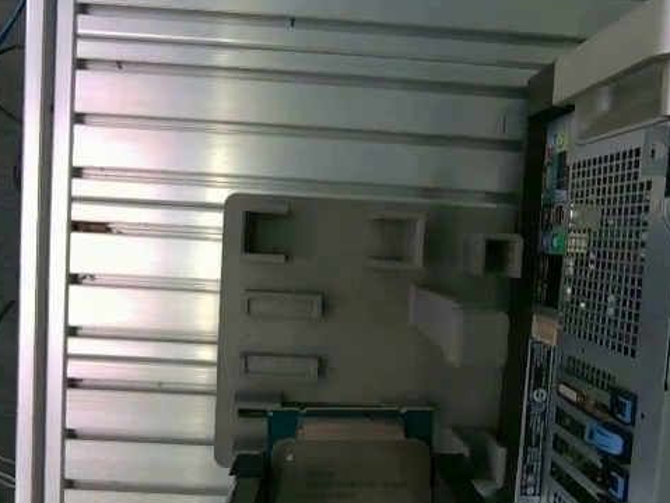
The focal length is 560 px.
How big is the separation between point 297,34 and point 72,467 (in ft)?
1.214

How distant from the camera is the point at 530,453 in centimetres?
41.6

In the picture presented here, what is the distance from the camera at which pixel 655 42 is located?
10.42 inches

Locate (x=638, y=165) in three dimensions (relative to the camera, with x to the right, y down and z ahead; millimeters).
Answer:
(162, -46, 299)

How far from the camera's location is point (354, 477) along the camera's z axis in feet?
0.462

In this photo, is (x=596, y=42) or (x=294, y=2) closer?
(x=596, y=42)

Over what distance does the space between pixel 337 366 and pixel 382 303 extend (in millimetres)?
58

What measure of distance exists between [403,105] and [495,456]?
0.864 feet

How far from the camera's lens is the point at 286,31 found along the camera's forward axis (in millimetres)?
409

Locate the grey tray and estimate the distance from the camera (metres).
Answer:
(346, 285), 0.413 metres

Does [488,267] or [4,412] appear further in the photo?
[4,412]

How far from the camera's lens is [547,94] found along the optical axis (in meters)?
0.375

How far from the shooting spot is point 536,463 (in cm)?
41.6

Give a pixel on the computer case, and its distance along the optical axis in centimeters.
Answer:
[611, 235], 31.9 centimeters

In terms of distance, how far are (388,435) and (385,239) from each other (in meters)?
0.276

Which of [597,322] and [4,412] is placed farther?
[4,412]

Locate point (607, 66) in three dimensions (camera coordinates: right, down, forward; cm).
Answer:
(14.7, -10.0, 30.3)

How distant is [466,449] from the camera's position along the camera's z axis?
39.0 centimetres

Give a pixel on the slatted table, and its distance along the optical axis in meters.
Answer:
(290, 88), 0.410 meters

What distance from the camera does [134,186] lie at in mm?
406
